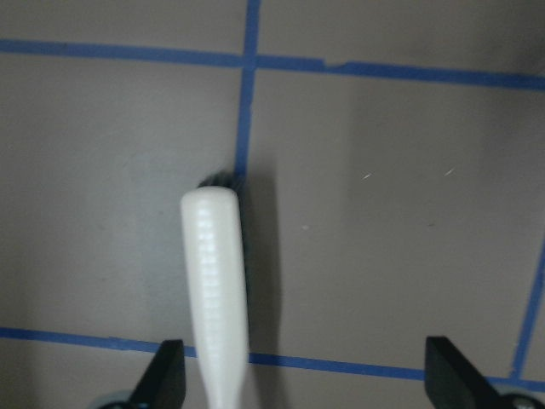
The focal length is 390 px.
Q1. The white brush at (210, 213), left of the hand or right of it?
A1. Left.

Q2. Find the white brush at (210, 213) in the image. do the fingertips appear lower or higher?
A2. The fingertips are lower in the image.

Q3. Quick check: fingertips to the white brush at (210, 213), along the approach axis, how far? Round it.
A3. The white brush at (210, 213) is 0.10 meters ahead.

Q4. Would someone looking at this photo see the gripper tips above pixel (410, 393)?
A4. Yes.

